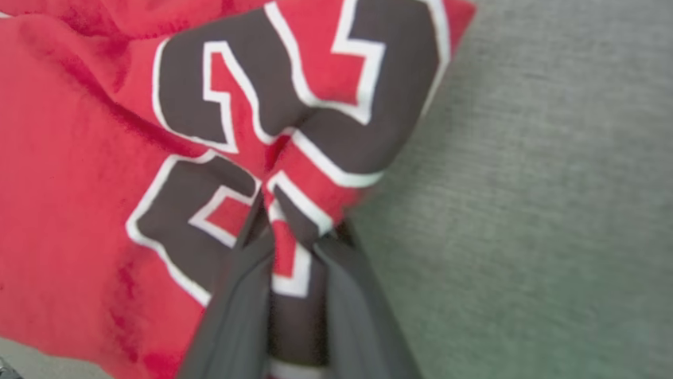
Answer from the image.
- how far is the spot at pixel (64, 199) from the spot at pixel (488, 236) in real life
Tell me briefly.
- Around 12.6 centimeters.
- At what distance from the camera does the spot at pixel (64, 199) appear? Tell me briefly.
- Its depth is about 11.4 centimeters.
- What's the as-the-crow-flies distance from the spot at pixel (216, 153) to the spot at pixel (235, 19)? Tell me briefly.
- It's about 3.7 centimeters.
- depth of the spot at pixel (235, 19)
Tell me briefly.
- It's roughly 8.6 centimeters from the lens.
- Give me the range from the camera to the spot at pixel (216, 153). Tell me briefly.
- Depth: 10.6 centimeters.
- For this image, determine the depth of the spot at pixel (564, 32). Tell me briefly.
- About 10.2 centimeters from the camera.
